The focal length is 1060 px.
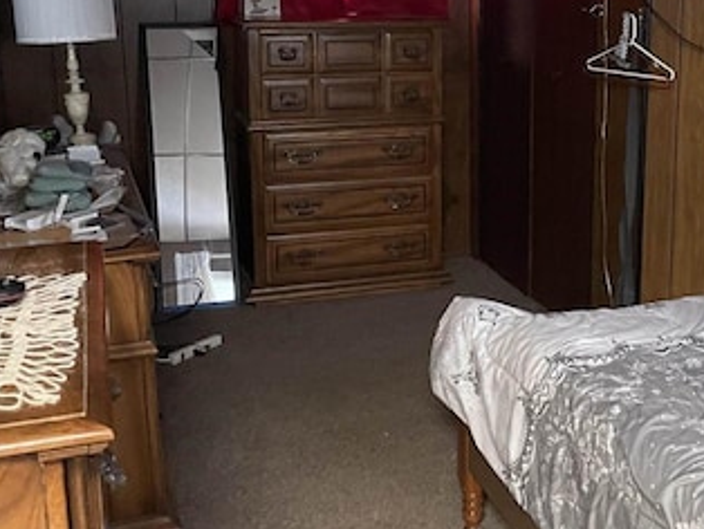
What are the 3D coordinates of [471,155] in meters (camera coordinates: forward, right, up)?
(5.24, 0.60, 0.54)

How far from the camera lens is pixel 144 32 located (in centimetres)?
467

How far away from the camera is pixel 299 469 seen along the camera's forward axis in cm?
323

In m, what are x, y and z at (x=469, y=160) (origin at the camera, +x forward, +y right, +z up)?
(5.25, 0.59, 0.52)

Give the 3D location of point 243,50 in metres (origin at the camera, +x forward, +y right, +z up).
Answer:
(4.51, -0.46, 0.91)

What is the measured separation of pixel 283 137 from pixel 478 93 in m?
1.10

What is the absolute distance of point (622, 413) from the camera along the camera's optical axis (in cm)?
206

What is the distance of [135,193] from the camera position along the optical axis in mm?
3170

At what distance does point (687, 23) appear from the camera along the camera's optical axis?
347cm

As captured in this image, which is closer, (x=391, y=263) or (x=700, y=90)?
(x=700, y=90)

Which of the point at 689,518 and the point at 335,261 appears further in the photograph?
the point at 335,261

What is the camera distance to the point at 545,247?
14.6 ft

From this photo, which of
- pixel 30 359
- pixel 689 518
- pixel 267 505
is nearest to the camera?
pixel 30 359

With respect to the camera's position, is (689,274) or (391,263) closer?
(689,274)

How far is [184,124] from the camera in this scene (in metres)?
4.70

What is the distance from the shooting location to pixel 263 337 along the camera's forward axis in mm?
4319

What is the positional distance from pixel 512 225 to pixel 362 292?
0.75m

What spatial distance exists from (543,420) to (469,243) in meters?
3.10

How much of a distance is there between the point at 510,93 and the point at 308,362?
1585 mm

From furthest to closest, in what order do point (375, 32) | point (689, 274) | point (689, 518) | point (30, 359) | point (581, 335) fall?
point (375, 32) > point (689, 274) > point (581, 335) > point (689, 518) > point (30, 359)

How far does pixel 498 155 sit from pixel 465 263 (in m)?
0.60

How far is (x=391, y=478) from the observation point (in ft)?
10.3

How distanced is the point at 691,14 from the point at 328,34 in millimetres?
1634
